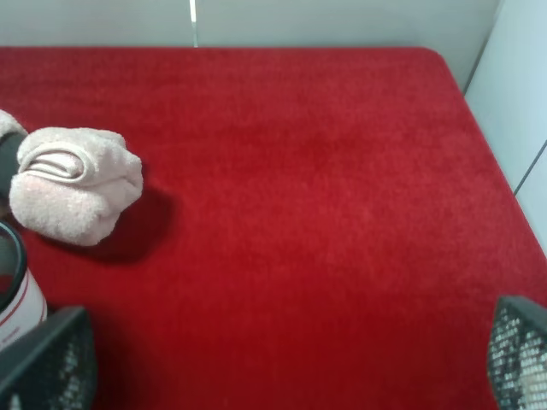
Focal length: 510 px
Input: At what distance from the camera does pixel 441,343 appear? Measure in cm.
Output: Somewhere near 40.0cm.
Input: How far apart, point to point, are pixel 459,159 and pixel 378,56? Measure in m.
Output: Best guess: 0.191m.
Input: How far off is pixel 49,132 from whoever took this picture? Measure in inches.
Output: Estimated at 16.3in.
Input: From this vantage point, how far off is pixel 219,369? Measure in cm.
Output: I'd say 37.8cm.
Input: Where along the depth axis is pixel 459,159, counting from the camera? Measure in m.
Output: Maybe 0.536m.
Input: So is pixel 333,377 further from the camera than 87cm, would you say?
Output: No
